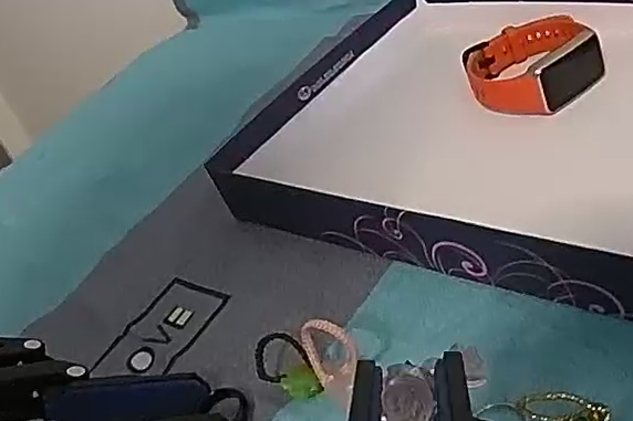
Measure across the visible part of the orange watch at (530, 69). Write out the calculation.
Real size ≈ 6.3 cm
Edges: (471, 87), (599, 50)
Apparent size = √((599 − 471)² + (87 − 50)²) = 133 px
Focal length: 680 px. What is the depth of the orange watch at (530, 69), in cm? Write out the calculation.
Distance = focal length × real size / apparent size = 680 × 6.3 / 133 = 32.2 cm
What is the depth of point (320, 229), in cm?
28.2
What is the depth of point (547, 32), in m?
0.339
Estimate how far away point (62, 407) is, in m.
0.202
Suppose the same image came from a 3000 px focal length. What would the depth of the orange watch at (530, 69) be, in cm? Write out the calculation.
Distance = focal length × real size / apparent size = 3000 × 6.3 / 133 = 142.1 cm
